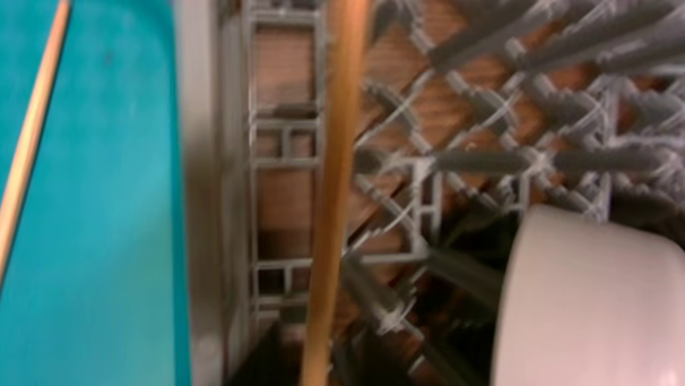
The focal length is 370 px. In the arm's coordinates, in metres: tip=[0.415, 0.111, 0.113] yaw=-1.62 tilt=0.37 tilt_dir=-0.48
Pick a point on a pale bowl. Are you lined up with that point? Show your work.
Pale bowl: at (589, 306)
Where the gripper would land: (288, 248)
Error right in the image ≈ 0.087 m
Error up in the image ≈ 0.001 m
Image right, in the arm's axes = (cos(yaw), sin(yaw)) = (cos(-1.62), sin(-1.62)) = (-0.049, -0.999)
Image up, in the arm's axes = (-sin(yaw), cos(yaw)) = (0.999, -0.049)
Move = error right * image right + error up * image up = 0.087 * (-0.049, -0.999) + 0.001 * (0.999, -0.049) = (-0.003, -0.087) m
New position = tip + move = (0.415, 0.111) + (-0.003, -0.087) = (0.412, 0.024) m
Length of the move = sqrt((-0.003)^2 + (-0.087)^2) = 0.087 m
Lined up (within 0.02 m)? 0.087 >= 0.02, so no
